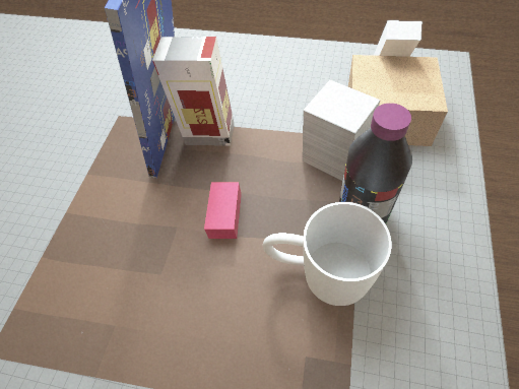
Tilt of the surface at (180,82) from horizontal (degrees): 90
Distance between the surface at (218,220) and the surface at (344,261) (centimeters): 14.8
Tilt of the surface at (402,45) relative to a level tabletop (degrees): 59
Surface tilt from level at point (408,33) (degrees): 31
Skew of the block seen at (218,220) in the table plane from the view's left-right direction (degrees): 87
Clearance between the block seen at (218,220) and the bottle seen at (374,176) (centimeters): 11.8
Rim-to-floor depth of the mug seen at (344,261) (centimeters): 7.9
